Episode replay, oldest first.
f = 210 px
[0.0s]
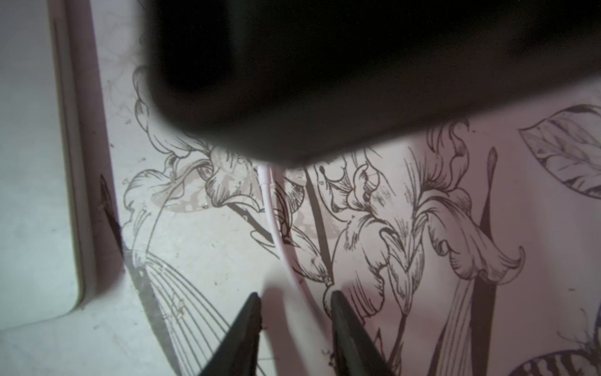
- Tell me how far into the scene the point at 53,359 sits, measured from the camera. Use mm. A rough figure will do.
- 96 millimetres
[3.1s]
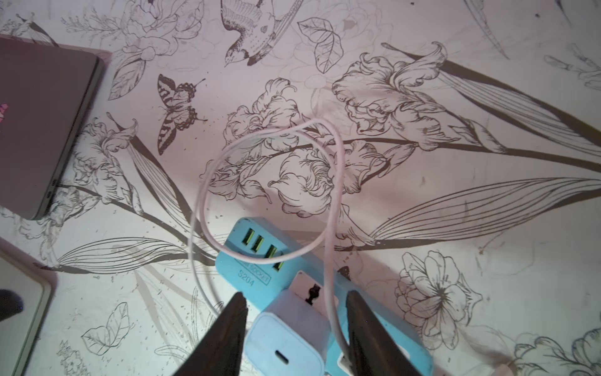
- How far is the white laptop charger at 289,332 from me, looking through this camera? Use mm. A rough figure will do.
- 110 millimetres
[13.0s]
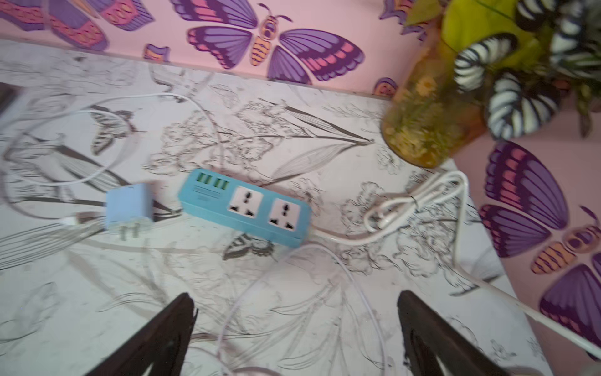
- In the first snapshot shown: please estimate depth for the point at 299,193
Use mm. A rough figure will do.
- 104 millimetres
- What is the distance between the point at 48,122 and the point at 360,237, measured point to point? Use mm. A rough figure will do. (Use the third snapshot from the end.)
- 148 millimetres
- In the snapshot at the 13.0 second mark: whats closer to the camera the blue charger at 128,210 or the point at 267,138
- The blue charger at 128,210
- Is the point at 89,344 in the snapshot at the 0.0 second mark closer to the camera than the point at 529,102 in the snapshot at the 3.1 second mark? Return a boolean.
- True
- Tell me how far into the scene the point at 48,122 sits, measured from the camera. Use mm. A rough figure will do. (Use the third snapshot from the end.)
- 92 millimetres
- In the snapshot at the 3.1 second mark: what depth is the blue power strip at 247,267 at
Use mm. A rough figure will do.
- 163 millimetres
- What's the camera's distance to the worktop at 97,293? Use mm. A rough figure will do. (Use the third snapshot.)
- 215 millimetres
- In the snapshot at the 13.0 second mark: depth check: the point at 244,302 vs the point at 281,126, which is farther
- The point at 281,126
